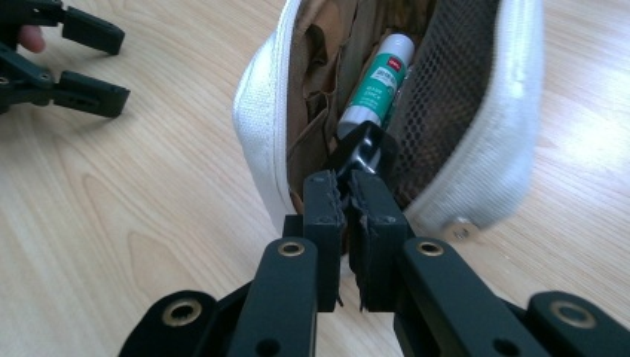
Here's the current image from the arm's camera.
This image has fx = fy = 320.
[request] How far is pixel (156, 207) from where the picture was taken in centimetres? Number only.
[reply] 19.1
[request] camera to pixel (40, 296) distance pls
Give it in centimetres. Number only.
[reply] 16.4
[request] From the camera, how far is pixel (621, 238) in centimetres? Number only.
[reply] 17.3
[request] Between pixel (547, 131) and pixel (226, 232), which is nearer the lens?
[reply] pixel (226, 232)
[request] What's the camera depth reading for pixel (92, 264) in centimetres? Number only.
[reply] 17.3
